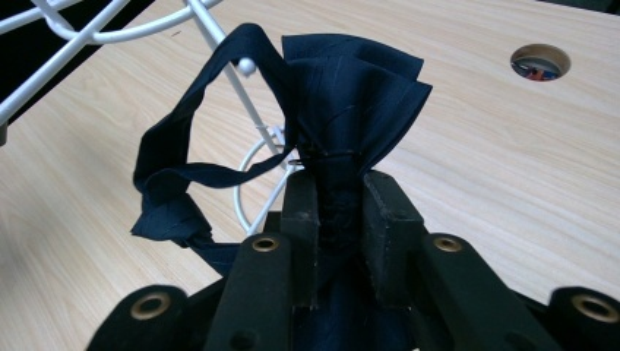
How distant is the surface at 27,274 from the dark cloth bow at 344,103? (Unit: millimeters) approximately 407 millimetres
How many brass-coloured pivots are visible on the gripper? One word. Four
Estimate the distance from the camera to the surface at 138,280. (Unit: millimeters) approximately 297 millimetres
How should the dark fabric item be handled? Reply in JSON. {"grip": "gentle but firm", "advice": "Keep the loose strap from snagging on the white rack and avoid crushing the folds."}
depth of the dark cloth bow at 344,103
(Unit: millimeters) approximately 94 millimetres
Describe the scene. A black gripper is holding a dark navy fabric bow tie with a looped strap. A white wire rack stands behind it on a light wood-grain tabletop, which has a round cut-out at the upper right.
